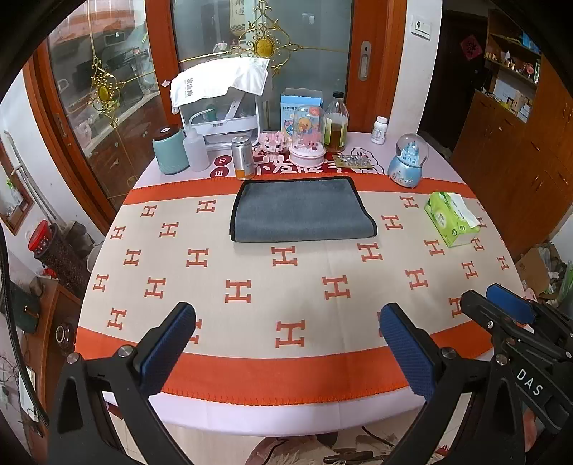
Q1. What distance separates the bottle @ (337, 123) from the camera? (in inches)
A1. 22.7

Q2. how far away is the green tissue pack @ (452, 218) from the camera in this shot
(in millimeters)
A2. 406

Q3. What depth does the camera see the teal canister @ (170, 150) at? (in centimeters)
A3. 54.0

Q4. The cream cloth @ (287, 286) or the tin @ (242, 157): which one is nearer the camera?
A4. cream cloth

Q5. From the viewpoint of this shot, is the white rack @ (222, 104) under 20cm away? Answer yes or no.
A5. No

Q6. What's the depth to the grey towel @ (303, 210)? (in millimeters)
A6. 479

